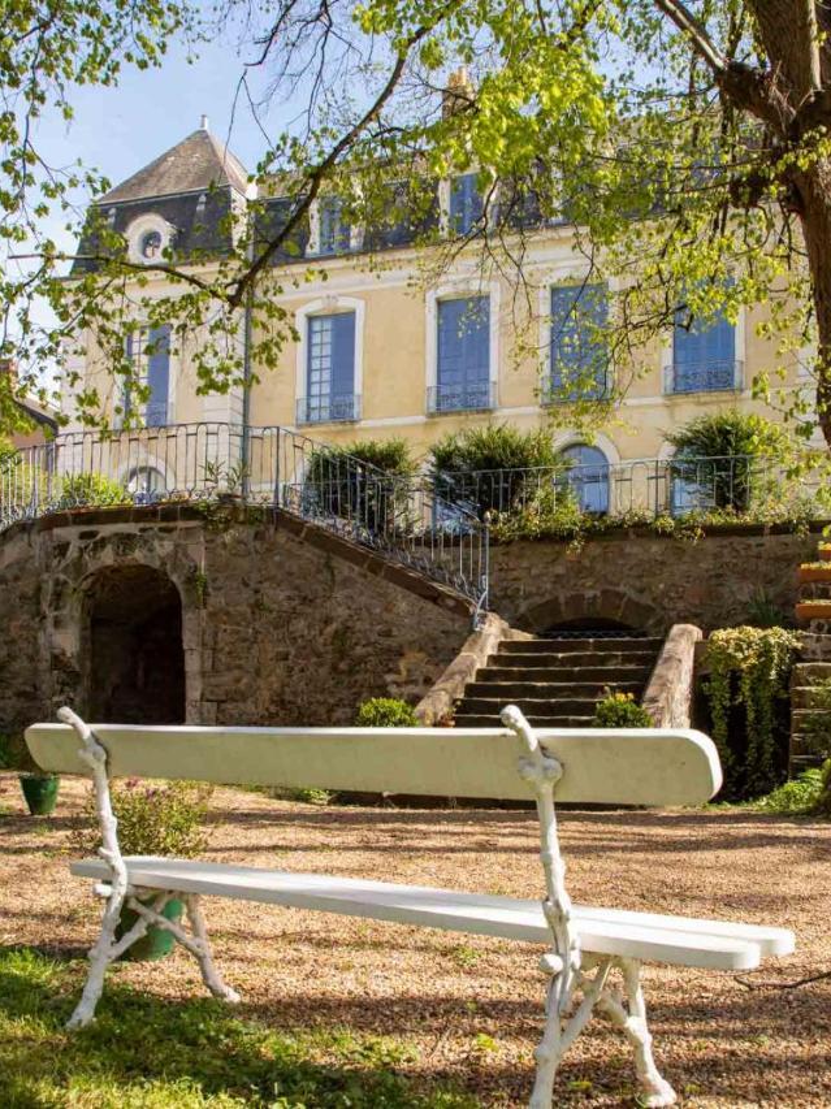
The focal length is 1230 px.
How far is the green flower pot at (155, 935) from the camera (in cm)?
393.9
